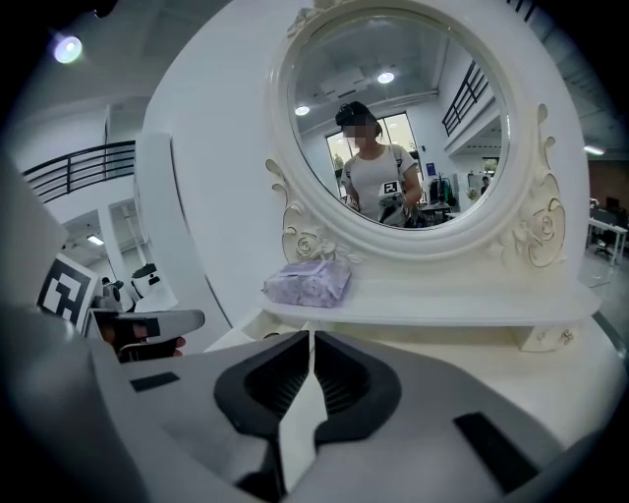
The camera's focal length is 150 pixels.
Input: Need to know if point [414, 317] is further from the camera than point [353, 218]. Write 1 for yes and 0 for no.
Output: 0
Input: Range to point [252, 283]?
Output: Approximately 24.0 in.
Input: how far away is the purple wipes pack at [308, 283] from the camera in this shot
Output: Approximately 9.9 in.
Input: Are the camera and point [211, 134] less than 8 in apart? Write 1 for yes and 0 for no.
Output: 0
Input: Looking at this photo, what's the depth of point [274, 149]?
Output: Approximately 11.4 in.
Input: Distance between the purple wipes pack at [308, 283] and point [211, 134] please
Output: Approximately 27.4 in.
